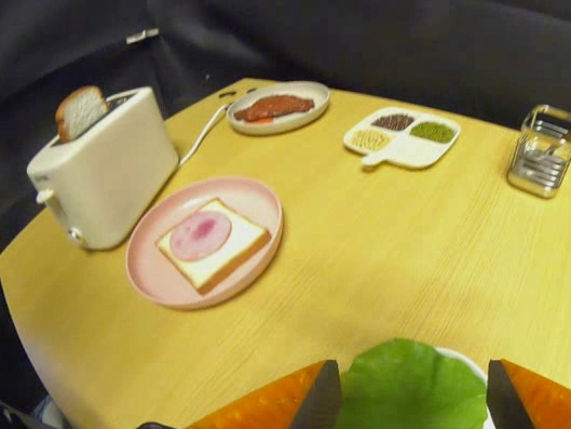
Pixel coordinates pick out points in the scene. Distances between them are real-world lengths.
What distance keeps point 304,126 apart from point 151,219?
1.060 ft

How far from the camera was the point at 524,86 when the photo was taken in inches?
18.51

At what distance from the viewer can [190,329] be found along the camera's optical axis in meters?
0.344

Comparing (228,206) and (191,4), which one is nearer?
(228,206)

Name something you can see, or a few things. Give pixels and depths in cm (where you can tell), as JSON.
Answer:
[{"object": "table", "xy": [480, 260], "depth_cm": 31.9}, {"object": "bread", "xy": [238, 242], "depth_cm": 38.4}, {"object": "leafy greens", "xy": [412, 418]}]

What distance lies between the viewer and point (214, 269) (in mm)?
365

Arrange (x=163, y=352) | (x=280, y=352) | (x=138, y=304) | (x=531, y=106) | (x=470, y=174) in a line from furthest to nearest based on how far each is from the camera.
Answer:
(x=531, y=106), (x=470, y=174), (x=138, y=304), (x=163, y=352), (x=280, y=352)

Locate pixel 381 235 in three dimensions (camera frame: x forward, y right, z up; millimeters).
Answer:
(382, 106, -26)

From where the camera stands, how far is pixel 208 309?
357mm

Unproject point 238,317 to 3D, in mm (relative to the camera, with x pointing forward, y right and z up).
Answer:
(342, -54, -113)

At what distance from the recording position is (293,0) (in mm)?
660

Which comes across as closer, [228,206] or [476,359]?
[476,359]

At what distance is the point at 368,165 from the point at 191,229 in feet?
0.824

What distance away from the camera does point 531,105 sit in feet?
1.580

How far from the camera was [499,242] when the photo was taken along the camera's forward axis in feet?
1.083

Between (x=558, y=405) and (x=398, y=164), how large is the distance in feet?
1.435

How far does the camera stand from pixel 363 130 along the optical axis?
0.537 metres

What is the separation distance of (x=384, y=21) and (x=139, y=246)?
59.3 centimetres
